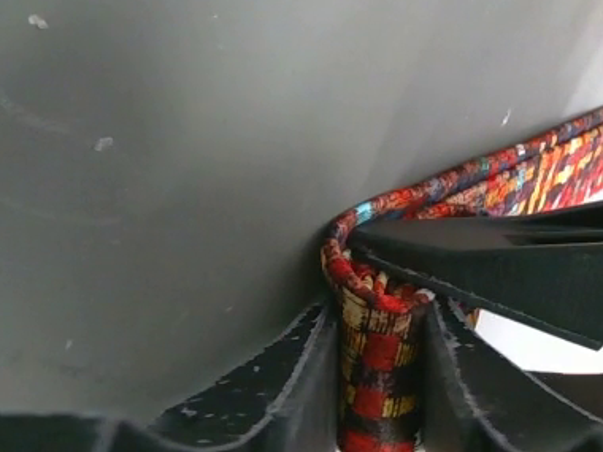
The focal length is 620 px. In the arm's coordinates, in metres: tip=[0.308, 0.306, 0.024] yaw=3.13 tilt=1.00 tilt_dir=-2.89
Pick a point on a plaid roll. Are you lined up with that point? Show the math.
Plaid roll: at (546, 173)
Spot straight below the gripper: (345, 275)
Error right in the image ≈ 0.106 m
Error up in the image ≈ -0.025 m (measured parallel to the ground, though from here the point appears above the landing spot)
Image right, in the arm's axes = (cos(yaw), sin(yaw)) = (cos(3.13), sin(3.13)) = (-1.000, 0.012)
Image up, in the arm's axes = (-sin(yaw), cos(yaw)) = (-0.012, -1.000)
Move = error right × image right + error up × image up = 0.106 × (-1.000, 0.012) + (-0.025) × (-0.012, -1.000) = (-0.106, 0.026) m
Goal = tip + move = (0.308, 0.306) + (-0.106, 0.026) = (0.202, 0.332) m
Length of the move = √((-0.106)² + 0.026²) = 0.109 m
Lined up (within 0.02 m)? 0.109 ≥ 0.02, so no
